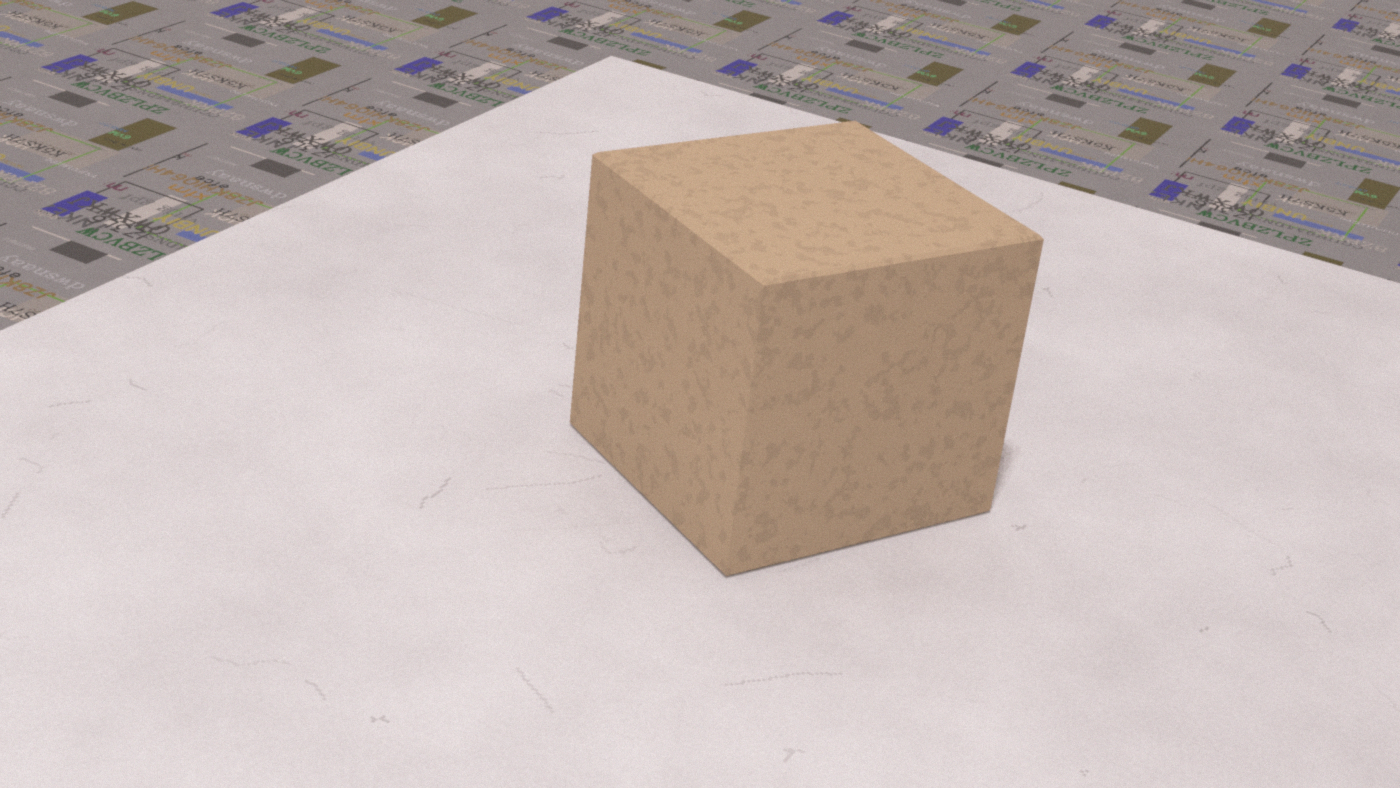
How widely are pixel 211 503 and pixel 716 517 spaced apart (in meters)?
0.098

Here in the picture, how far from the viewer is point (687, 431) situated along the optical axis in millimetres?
397

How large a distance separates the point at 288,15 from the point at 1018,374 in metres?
2.712

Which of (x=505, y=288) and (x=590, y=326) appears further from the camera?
(x=505, y=288)

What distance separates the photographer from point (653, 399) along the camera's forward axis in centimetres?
40.7

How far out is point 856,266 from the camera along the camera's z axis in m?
0.375

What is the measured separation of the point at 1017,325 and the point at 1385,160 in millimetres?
2763

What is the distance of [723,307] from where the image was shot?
14.88 inches

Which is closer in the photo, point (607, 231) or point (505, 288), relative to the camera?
point (607, 231)

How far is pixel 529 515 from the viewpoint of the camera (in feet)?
1.335

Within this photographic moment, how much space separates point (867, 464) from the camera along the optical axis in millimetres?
400

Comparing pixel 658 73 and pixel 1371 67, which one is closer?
pixel 658 73

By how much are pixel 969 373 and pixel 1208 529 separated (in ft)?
0.222

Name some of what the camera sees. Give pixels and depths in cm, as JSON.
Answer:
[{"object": "box", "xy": [798, 338], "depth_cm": 37.5}]

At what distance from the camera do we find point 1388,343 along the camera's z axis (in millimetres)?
522

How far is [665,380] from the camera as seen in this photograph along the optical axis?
0.401 metres

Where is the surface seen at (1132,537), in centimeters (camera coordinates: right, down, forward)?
(8.9, 2.9, 42.4)

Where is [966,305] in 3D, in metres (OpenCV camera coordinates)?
(0.051, -0.017, 0.394)
